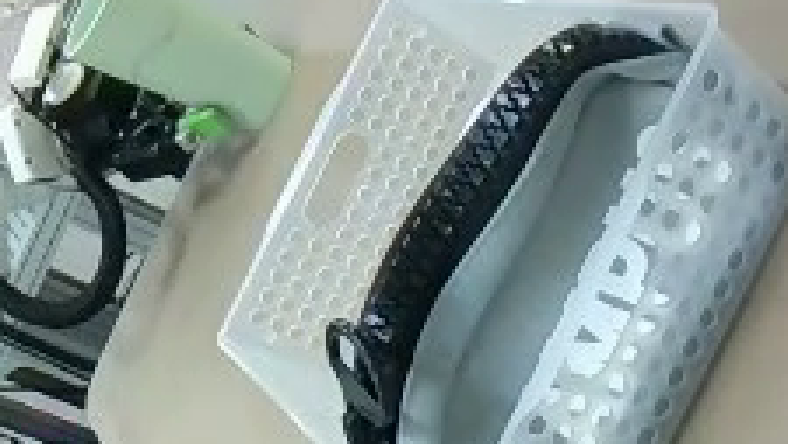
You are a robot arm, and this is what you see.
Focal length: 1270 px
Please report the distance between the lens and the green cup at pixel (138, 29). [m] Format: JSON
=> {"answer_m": 0.885}
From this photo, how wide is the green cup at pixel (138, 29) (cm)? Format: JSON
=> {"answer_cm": 7.5}
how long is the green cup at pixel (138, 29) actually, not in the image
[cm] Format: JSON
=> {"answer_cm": 17.2}
